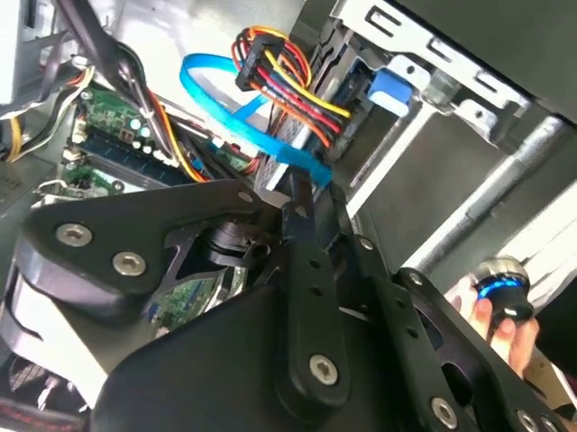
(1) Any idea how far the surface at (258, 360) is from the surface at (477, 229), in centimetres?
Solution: approx 13.7cm
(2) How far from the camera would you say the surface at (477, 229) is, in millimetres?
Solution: Estimated at 164mm.
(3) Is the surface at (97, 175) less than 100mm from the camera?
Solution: no
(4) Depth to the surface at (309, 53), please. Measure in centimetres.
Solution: Somewhere near 26.2cm.
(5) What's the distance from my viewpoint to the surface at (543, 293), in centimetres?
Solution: I'd estimate 43.7cm.
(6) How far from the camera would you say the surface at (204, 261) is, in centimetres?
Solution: Somewhere near 10.6cm.
